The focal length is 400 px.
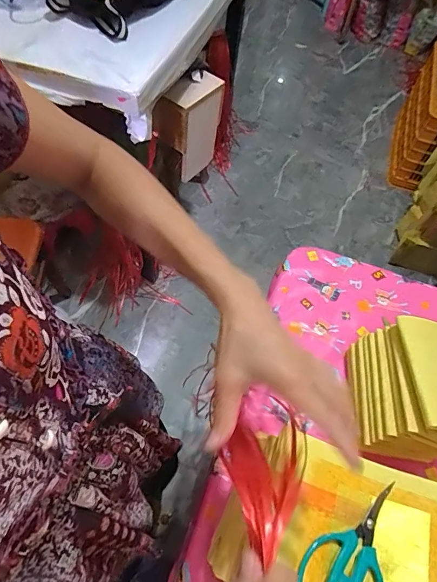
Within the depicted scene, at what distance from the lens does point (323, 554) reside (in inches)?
16.86

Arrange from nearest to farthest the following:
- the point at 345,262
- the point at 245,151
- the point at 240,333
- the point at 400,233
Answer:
the point at 240,333 → the point at 345,262 → the point at 400,233 → the point at 245,151

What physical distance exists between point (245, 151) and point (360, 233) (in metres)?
0.69

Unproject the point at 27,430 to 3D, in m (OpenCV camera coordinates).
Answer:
(-0.121, 0.087, 0.255)

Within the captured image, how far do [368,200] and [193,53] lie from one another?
1.01 metres

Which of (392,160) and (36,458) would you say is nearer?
(36,458)

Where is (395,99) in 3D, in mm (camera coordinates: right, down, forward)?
(940, -1026, 2118)

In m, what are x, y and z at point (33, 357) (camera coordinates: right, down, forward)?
(-0.109, 0.039, 0.236)

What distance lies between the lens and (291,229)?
5.677 ft

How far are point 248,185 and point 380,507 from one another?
164.9cm

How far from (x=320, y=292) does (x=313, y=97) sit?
1858mm

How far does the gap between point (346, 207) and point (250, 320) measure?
1.65 meters

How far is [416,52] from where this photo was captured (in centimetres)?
216.2

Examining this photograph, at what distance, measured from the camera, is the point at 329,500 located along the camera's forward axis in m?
0.45

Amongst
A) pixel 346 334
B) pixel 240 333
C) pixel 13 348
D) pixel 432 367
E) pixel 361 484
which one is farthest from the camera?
pixel 346 334

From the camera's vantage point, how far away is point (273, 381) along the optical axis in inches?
12.78

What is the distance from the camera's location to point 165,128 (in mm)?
1229

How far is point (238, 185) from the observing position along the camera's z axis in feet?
6.37

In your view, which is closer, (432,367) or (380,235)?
(432,367)

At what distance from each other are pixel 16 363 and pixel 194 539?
42.4cm

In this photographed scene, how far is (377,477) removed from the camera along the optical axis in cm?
47.1

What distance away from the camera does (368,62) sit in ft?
7.34

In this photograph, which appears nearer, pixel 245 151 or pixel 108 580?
pixel 108 580
